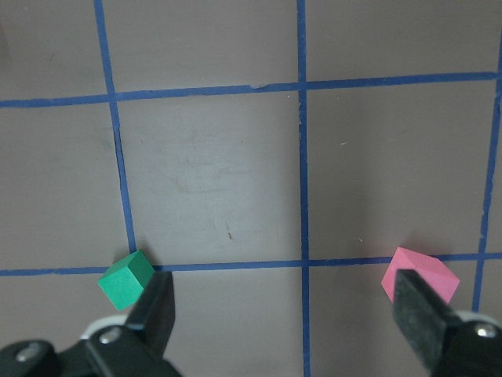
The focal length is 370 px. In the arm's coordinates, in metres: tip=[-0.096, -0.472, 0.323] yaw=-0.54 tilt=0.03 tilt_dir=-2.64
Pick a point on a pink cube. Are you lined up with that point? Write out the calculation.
Pink cube: at (429, 267)
Where the gripper would land: (275, 160)
Offset right in the image: about 0.190 m
Offset up in the image: about -0.130 m
Image right, in the arm's axes = (cos(yaw), sin(yaw)) = (cos(-0.54), sin(-0.54)) = (0.858, -0.514)
Image up, in the arm's axes = (-sin(yaw), cos(yaw)) = (0.514, 0.858)
Move = offset right * image right + offset up * image up = 0.190 * (0.858, -0.514) + (-0.130) * (0.514, 0.858) = (0.096, -0.209) m
Goal = tip + move = (-0.096, -0.472) + (0.096, -0.209) = (0.000, -0.681) m
Length of the move = sqrt(0.096^2 + (-0.209)^2) = 0.230 m
Lined up (within 0.02 m)? 0.230 >= 0.02, so no
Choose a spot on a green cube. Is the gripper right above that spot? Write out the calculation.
Green cube: at (124, 280)
Where the gripper would land: (275, 160)
Offset right in the image: about -0.192 m
Offset up in the image: about -0.142 m
Image right, in the arm's axes = (cos(yaw), sin(yaw)) = (cos(-0.54), sin(-0.54)) = (0.858, -0.514)
Image up, in the arm's axes = (-sin(yaw), cos(yaw)) = (0.514, 0.858)
Move = offset right * image right + offset up * image up = -0.192 * (0.858, -0.514) + (-0.142) * (0.514, 0.858) = (-0.238, -0.023) m
Goal = tip + move = (-0.096, -0.472) + (-0.238, -0.023) = (-0.334, -0.495) m
Length of the move = sqrt((-0.238)^2 + (-0.023)^2) = 0.239 m
Lined up (within 0.02 m)? 0.239 >= 0.02, so no
